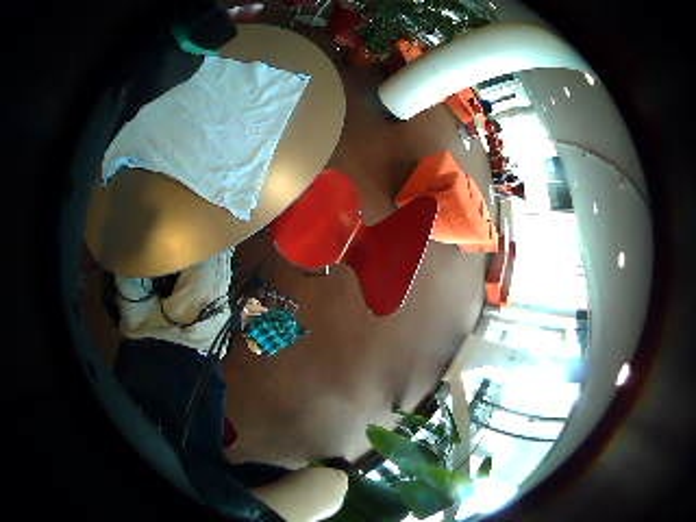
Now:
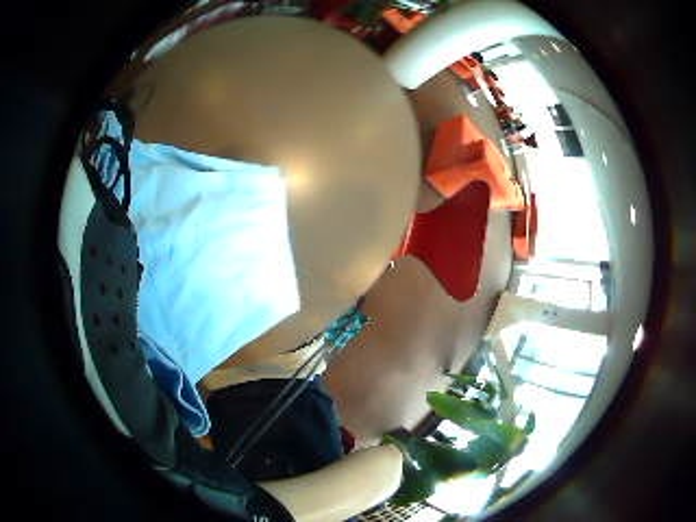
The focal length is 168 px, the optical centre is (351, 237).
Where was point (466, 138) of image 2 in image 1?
[443, 170]
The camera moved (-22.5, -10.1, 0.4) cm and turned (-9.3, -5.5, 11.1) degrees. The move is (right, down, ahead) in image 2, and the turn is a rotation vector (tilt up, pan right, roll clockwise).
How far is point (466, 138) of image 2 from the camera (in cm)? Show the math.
Match in image 1: (443, 170)
Lens distortion: too large to triangulate
Depth by eye ~ 124.7 cm
